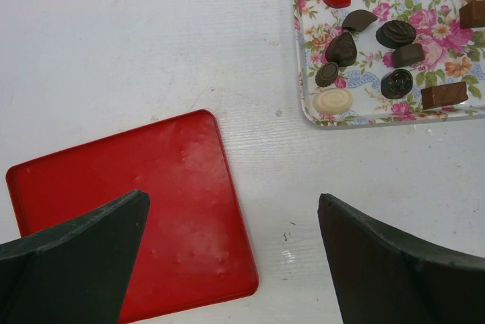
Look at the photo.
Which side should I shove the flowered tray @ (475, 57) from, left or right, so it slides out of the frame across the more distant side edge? right
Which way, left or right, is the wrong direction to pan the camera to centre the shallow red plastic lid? right
